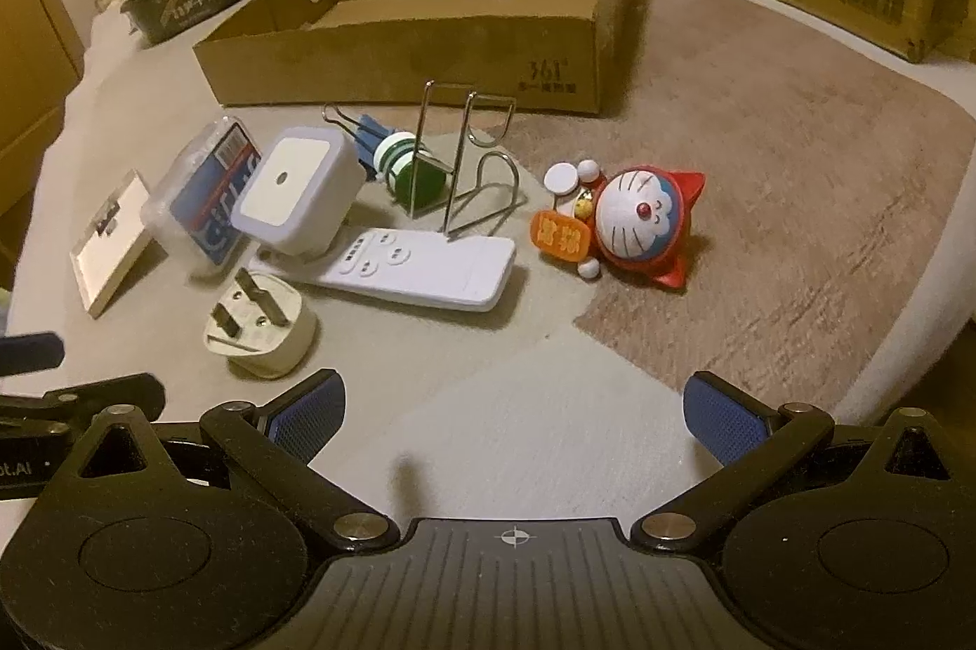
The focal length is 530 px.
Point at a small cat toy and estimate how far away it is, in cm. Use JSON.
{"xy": [630, 221], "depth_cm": 21.1}
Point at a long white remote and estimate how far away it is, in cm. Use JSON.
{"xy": [396, 265], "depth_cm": 23.5}
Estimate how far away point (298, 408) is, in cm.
10.0
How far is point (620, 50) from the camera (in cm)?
37.6
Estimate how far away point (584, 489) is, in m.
0.171
